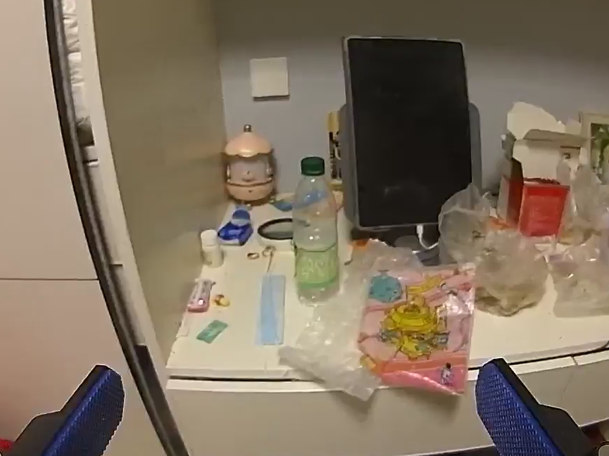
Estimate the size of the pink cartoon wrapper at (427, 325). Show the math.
Physical span ≈ 14.9 cm
Endpoints: (361, 318), (471, 331)
Span in the image = sqrt((471 - 361)^2 + (331 - 318)^2) = 111 px
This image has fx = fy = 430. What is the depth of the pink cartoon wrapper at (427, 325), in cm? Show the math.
Distance = focal length * physical span / span in the image = 430 * 14.9 / 111 = 57.7 cm
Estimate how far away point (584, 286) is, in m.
0.63
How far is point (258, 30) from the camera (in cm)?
88.6
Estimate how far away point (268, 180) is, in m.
0.97
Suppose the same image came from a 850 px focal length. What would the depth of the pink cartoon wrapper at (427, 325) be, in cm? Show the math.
Distance = focal length * physical span / span in the image = 850 * 14.9 / 111 = 114.1 cm
